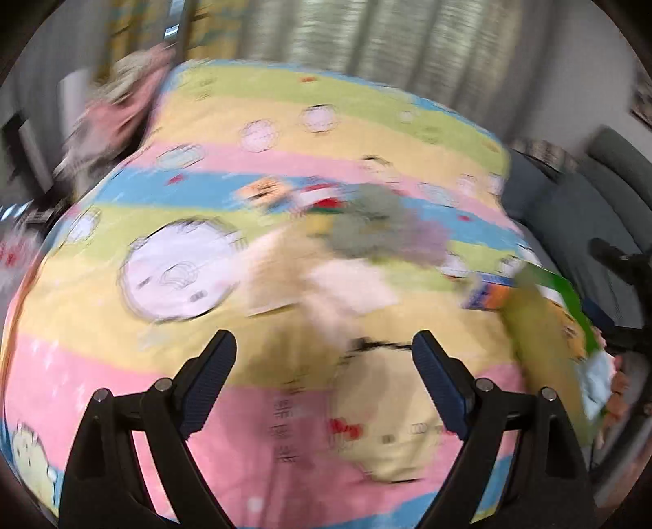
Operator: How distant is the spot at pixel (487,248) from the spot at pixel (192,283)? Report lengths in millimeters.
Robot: 492 mm.
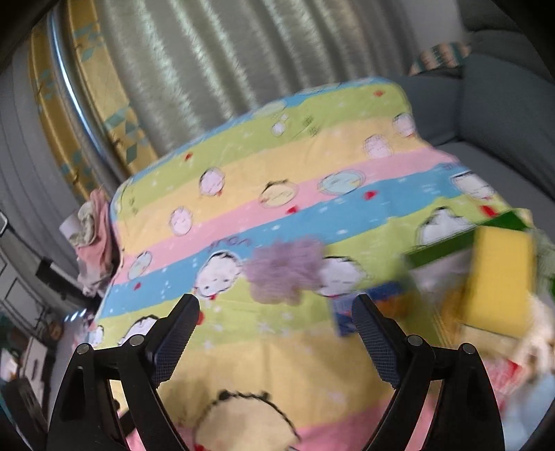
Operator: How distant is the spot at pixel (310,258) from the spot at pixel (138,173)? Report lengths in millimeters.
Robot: 686 mm.
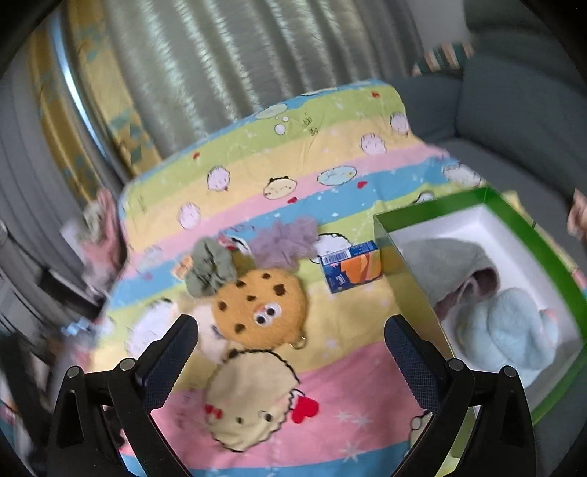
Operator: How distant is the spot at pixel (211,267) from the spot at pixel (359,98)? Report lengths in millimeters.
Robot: 596 mm.
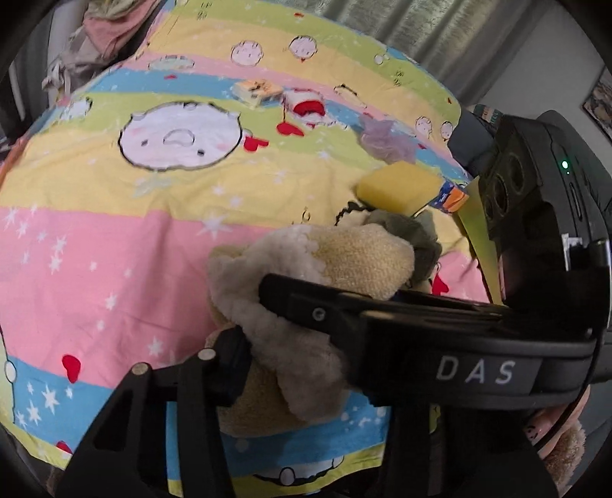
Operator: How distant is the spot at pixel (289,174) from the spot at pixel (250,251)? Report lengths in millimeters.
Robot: 142 mm.
